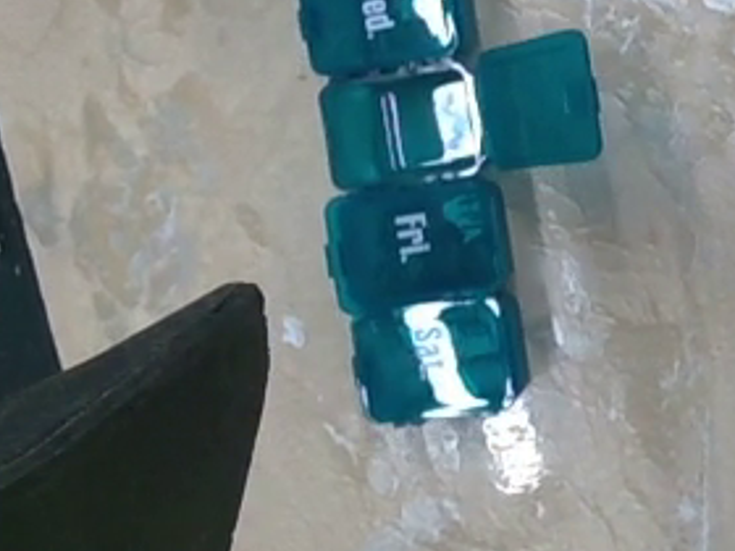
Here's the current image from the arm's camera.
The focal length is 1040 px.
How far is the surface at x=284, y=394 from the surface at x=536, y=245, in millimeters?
81 millimeters
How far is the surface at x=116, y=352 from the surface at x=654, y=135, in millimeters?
173 millimeters
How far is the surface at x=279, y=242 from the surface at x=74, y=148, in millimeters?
67 millimeters
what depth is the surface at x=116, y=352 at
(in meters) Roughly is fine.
0.12 meters
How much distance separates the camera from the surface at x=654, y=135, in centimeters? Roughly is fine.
25 centimeters
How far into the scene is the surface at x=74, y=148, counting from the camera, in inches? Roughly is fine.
12 inches
